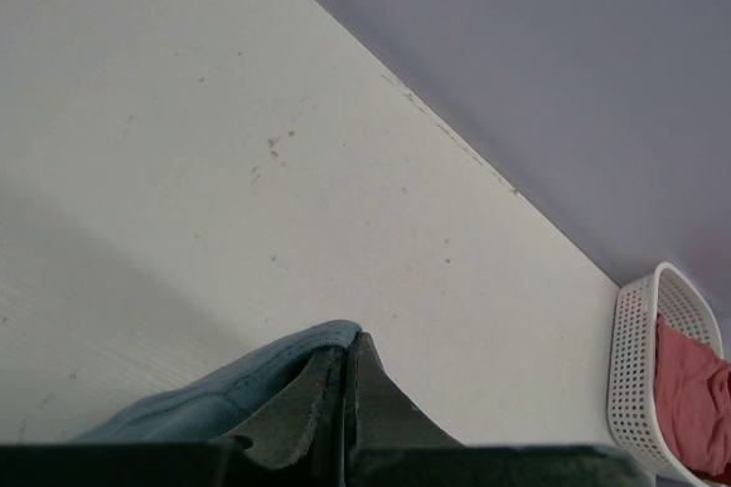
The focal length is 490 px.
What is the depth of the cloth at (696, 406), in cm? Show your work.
True size ~ 20.7 cm
Edge pixels: (688, 338), (704, 472)
Size in pixels = sqrt((704 - 688)**2 + (472 - 338)**2) = 135 px
Depth = focal length * true size / size in pixels = 490 * 20.7 / 135 = 75.1 cm
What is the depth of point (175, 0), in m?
0.507
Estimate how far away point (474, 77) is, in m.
0.679
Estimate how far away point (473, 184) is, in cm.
72.1
